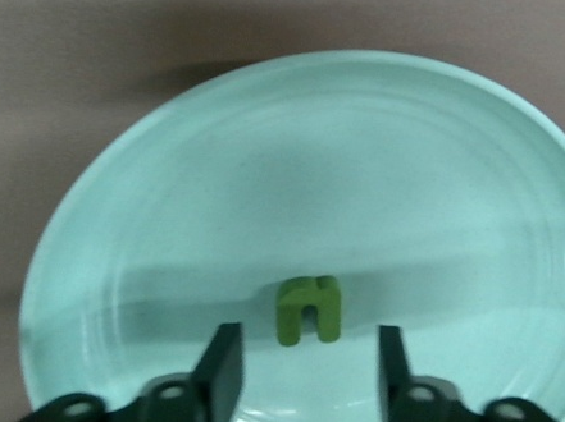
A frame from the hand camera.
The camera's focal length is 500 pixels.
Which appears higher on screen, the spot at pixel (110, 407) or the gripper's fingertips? In the picture, the gripper's fingertips appear higher than the spot at pixel (110, 407).
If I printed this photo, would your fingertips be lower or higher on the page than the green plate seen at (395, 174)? In the photo, the fingertips appear lower than the green plate seen at (395, 174).
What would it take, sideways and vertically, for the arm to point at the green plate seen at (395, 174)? In the plane normal to the approach direction, the tool must move to align with the green plate seen at (395, 174) by 2.8 cm right and 5.9 cm up.
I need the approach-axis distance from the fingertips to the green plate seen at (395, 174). Only counting the approach direction, the green plate seen at (395, 174) is forward of the fingertip plane by 1.0 cm.
